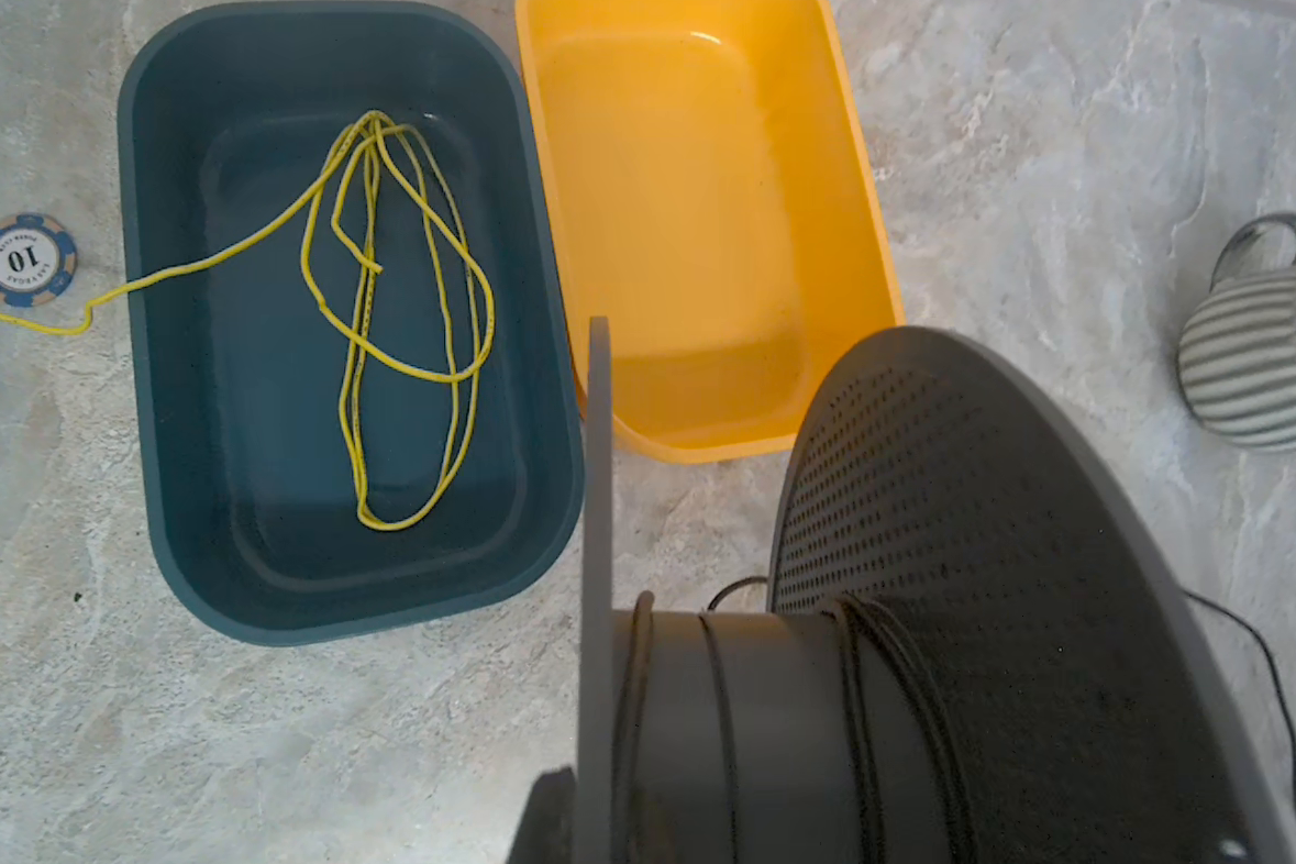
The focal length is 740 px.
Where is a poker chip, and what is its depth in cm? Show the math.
Pixel: (23, 259)
Edge pixels: (10, 217), (39, 303)
Size in pixels = √((39 - 10)² + (303 - 217)²) = 91 px
True size ≈ 4.0 cm
Depth = focal length × true size / size in pixels = 740 × 4.0 / 91 = 32.5 cm
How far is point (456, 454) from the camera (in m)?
0.35
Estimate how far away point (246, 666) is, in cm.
32.3
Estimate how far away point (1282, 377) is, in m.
0.40
